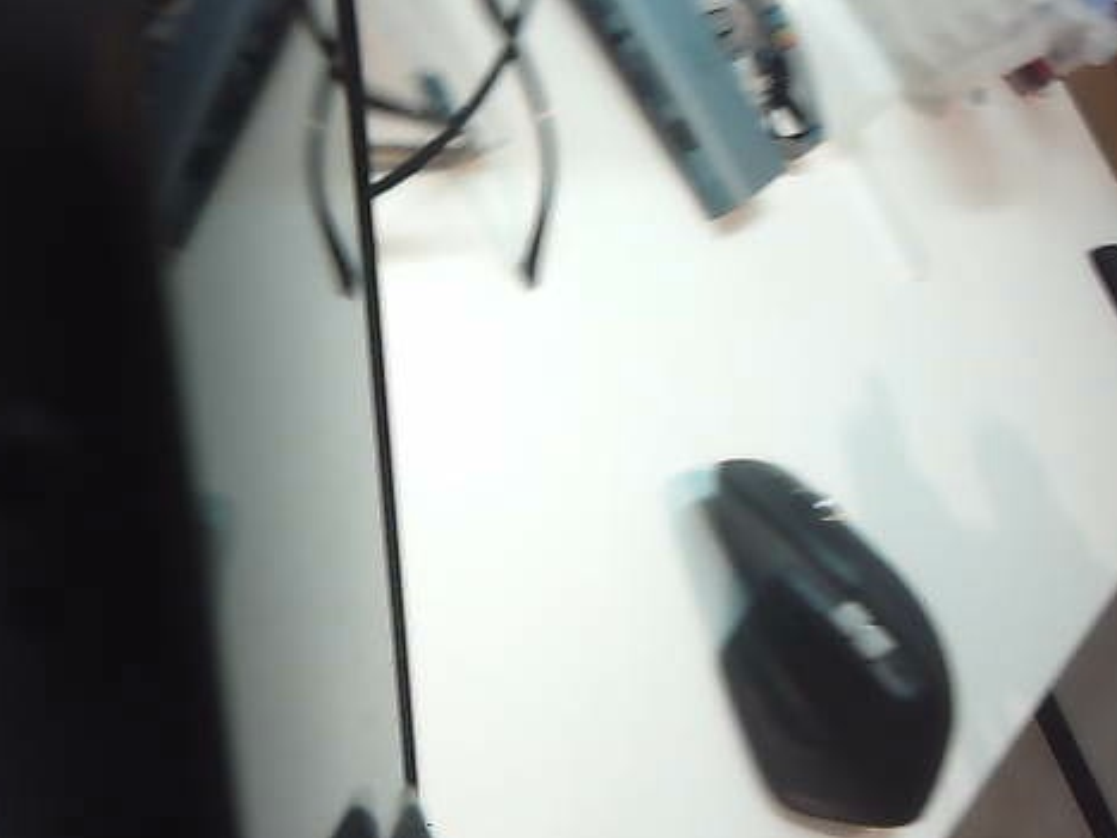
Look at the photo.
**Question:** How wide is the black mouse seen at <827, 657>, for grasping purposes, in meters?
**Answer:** Close to 0.064 m.

